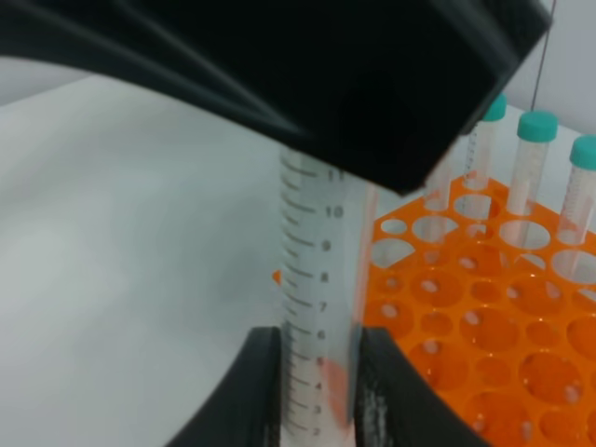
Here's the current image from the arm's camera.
Q1. Any idea how far the point at x=503, y=298 is from the tube at x=315, y=271?
(A) 70.5 cm (B) 14.3 cm (C) 41.4 cm (D) 24.3 cm
A1. D

Q2. Any idea how far the point at x=587, y=161 is from the point at x=462, y=358?
(A) 8.1 cm (B) 12.2 cm (C) 18.3 cm (D) 5.4 cm
A2. B

Q3. Any idea how far the point at x=239, y=368 is from the point at x=102, y=275?
(A) 96.6 cm (B) 161.4 cm (C) 57.8 cm (D) 34.6 cm
A3. D

Q4. Any idea how far the point at x=421, y=331 is from the point at x=284, y=81?
(A) 6.9 cm (B) 25.4 cm (C) 48.6 cm (D) 13.3 cm
A4. B

